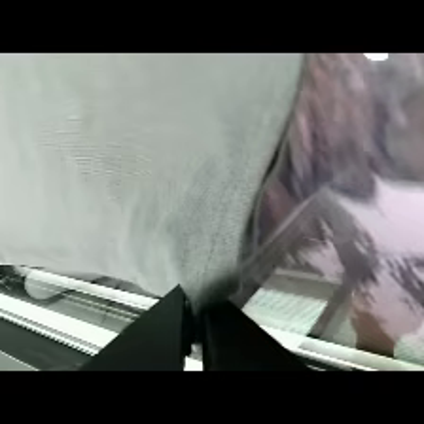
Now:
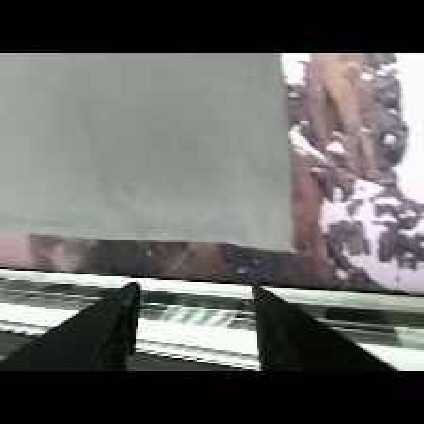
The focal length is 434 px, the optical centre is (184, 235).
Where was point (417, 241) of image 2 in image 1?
out of view
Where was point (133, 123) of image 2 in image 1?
[140, 94]
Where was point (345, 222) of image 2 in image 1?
out of view
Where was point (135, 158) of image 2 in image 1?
[147, 144]
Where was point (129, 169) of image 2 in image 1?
[141, 160]
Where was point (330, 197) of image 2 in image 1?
out of view
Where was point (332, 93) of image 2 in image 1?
out of view
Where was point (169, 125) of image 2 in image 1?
[189, 96]
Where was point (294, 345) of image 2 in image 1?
on the gripper
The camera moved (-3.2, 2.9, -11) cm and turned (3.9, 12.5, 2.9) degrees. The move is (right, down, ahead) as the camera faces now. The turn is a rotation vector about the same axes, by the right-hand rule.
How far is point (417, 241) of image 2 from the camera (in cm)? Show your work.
Match in image 1: out of view, so can't triangulate
Estimated depth ≈ 27.7 cm
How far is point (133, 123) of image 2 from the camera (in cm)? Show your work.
Match in image 1: (140, 94)
Lens distortion: small
Without the rotation = (140, 94) rotated by (-3.9, -12.5, -2.9) degrees = (36, 125)
Shift in x = 36 - 133 = -97 px
Pixels from centre = 36 - 184 = -148 px
Depth = (focal length · move right - pixels from centre · move ahead) / shift = (434 · (-3.2) - (-148) · (-11)) / (-97) = (-1388.8 - 1628) / (-97) = -3016.8 / (-97) = 31.1 cm
